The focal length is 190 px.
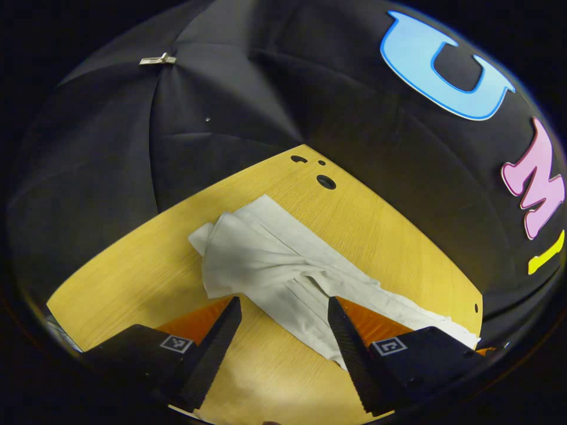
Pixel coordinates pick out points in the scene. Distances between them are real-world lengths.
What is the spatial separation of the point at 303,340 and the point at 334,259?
0.519ft

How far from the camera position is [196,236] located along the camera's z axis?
224mm

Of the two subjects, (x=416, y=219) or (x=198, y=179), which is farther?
(x=198, y=179)

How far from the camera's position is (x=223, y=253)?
0.737ft

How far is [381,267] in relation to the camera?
0.326 meters

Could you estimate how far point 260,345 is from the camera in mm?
159

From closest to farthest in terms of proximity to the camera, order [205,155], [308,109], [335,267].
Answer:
[335,267]
[308,109]
[205,155]

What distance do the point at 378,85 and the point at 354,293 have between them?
0.464 meters

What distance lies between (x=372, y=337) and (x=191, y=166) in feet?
2.247

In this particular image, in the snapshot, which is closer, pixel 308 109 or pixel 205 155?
pixel 308 109

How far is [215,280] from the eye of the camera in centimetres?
19.6

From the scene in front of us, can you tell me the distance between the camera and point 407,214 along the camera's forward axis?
19.94 inches

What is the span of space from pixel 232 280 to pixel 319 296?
0.119m

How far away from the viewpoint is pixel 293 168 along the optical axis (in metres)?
0.462

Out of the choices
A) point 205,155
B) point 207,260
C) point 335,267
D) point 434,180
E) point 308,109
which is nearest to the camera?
point 207,260

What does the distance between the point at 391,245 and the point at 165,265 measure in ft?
1.461

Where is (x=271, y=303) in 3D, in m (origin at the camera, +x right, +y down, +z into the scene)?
(-0.014, 0.125, 0.203)

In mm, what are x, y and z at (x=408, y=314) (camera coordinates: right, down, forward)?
(236, 219, 250)

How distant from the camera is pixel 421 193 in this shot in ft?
1.387

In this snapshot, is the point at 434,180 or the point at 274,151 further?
the point at 274,151

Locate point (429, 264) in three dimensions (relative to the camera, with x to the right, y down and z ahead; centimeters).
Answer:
(40.8, 16.5, 39.6)

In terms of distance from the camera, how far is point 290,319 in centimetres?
19.5

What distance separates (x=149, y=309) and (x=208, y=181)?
0.598m
